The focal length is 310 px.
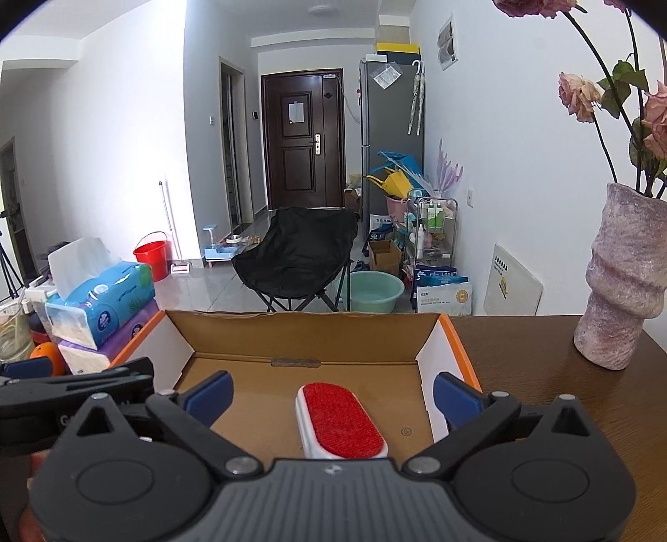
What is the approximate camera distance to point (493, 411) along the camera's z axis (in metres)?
0.076

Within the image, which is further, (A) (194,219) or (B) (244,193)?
(B) (244,193)

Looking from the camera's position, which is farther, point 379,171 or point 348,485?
point 379,171

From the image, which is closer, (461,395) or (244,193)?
(461,395)

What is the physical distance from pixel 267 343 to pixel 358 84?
4.361 m

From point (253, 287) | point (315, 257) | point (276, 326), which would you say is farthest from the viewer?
point (315, 257)

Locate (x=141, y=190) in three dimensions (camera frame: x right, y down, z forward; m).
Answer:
(-1.715, -0.982, 2.229)

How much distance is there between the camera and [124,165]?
2.109 meters

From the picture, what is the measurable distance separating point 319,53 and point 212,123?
2.073 m

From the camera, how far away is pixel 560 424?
2.73 inches

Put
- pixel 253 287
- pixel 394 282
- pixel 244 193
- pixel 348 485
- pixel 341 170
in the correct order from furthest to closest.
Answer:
pixel 341 170 > pixel 244 193 > pixel 394 282 > pixel 253 287 > pixel 348 485

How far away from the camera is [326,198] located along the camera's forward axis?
436.1cm

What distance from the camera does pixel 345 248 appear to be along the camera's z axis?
4.678 feet

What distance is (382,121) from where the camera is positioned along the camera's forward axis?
235.7cm

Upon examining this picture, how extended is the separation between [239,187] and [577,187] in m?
3.542

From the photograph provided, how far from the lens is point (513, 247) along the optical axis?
107.8cm

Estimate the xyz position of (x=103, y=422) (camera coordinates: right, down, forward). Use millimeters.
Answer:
(-67, 35, 66)

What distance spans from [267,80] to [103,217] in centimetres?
290.3

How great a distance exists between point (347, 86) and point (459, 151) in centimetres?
286.2

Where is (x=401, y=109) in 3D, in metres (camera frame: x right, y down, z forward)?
(0.574, -1.669, 2.279)

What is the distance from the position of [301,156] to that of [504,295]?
12.376 ft

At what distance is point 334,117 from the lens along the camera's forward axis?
12.355ft

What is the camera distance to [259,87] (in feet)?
11.713
